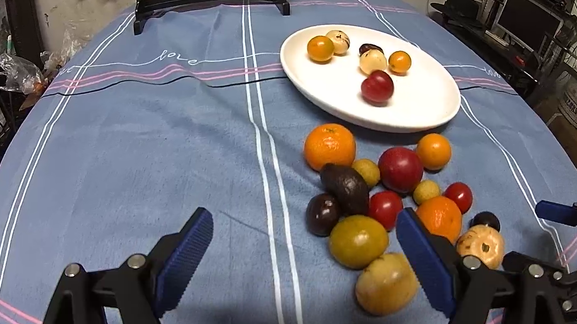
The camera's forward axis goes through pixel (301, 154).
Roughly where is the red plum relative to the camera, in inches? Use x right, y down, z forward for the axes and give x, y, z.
(3.4, -2.4, 11.3)
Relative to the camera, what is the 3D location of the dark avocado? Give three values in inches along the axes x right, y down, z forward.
(1.2, 1.4, 7.1)
